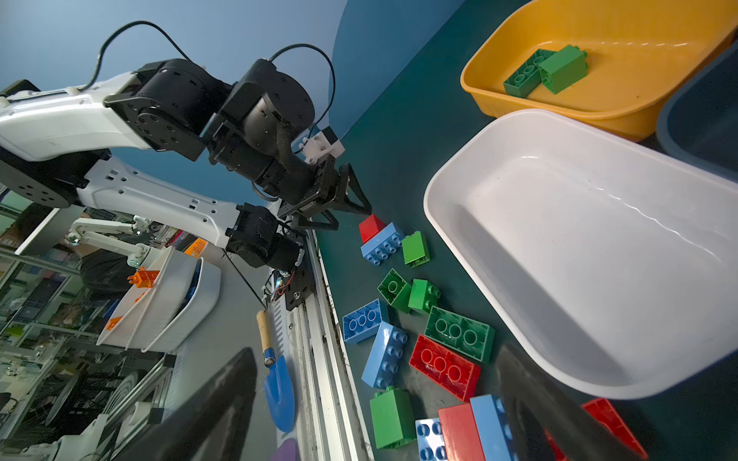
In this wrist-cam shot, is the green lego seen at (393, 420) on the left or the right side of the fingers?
right
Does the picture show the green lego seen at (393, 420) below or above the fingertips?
The green lego seen at (393, 420) appears below the fingertips in the picture.
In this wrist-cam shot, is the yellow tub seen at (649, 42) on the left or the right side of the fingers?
right
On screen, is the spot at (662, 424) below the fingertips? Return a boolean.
True.
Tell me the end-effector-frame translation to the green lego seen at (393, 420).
It's 23mm right, 195mm down and 77mm forward in the gripper's frame.
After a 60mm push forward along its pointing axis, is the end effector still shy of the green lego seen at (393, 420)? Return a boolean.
True
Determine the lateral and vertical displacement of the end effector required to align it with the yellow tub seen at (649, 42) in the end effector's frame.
It's 325mm right and 116mm up.
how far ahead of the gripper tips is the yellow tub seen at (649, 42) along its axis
Around 281mm forward.
